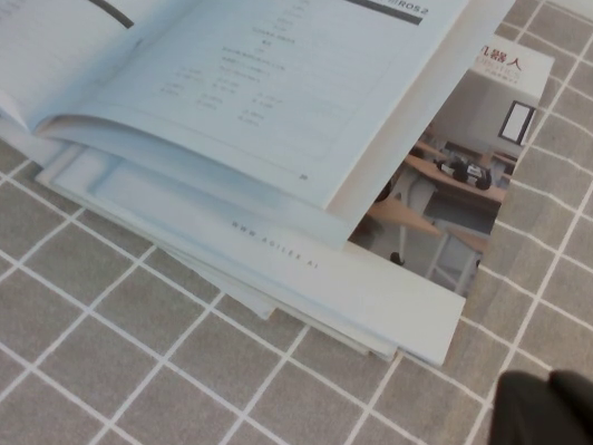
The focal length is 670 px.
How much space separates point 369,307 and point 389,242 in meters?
0.047

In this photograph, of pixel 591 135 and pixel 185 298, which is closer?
pixel 185 298

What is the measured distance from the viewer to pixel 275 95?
0.384 metres

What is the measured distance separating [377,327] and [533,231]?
133 millimetres

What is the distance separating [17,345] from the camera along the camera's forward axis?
32.9 cm

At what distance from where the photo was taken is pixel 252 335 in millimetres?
352

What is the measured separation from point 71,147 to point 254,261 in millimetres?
135

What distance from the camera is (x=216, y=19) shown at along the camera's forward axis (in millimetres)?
440

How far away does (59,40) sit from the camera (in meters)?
0.450

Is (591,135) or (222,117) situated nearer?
(222,117)

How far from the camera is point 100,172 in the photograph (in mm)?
393

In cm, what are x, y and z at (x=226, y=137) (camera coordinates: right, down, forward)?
(-3.8, -4.6, 36.5)

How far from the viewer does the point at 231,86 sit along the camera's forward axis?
0.392m

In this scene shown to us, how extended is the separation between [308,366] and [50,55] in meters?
0.264

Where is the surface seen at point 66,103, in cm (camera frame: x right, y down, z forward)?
(-14.2, -7.3, 41.6)

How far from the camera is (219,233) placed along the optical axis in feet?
1.227

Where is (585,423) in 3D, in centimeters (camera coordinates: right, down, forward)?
(4.1, 2.9, 9.7)

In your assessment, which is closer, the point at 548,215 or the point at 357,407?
the point at 357,407

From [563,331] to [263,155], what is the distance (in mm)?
194

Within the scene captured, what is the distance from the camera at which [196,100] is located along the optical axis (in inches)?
15.21

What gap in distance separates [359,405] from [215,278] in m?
0.102
